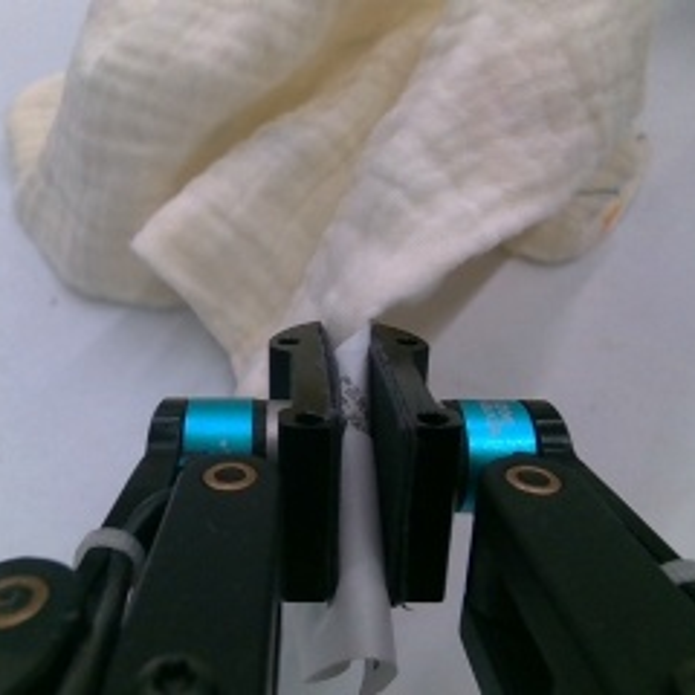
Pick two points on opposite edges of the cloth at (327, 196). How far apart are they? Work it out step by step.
True size ≈ 19.1 cm
Edges: (18, 196), (626, 196)
Size in the image = 626 − 18 = 608 px
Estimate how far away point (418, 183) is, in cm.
12.5
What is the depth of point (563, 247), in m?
0.182
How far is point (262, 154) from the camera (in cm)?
16.6
